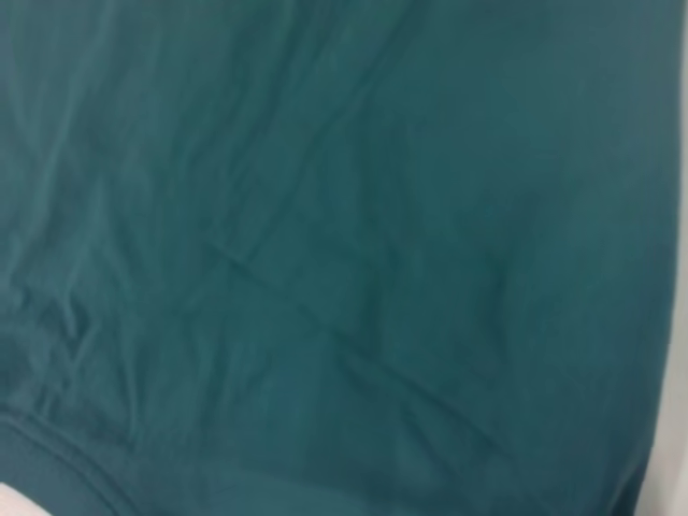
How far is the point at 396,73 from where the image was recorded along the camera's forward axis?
0.786 feet

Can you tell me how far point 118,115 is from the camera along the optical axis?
0.944ft

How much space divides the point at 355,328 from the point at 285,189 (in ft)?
0.200

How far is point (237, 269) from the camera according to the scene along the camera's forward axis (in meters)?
0.255

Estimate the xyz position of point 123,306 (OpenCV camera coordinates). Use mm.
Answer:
(-96, 20, 274)

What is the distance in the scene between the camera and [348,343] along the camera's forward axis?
234 mm

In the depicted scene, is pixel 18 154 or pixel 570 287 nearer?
pixel 570 287

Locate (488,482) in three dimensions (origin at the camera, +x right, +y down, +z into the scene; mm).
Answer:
(45, 72, 213)

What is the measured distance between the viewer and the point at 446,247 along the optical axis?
0.225 m

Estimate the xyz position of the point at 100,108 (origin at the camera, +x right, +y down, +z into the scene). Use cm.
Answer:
(-11.1, -6.7, 29.2)

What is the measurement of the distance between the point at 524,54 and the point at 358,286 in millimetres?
98

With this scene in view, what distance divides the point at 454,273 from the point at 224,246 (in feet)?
0.307

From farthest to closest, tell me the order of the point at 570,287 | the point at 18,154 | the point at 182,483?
1. the point at 18,154
2. the point at 182,483
3. the point at 570,287

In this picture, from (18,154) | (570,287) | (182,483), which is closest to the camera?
(570,287)

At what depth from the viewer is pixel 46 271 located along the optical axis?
293mm

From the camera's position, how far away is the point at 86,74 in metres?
0.296

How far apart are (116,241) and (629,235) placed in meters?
0.202

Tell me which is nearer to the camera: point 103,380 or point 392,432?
point 392,432

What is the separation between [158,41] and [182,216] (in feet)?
0.256

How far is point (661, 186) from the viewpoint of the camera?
0.203 metres

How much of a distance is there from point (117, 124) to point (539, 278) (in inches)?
7.53

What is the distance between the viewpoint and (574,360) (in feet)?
0.679
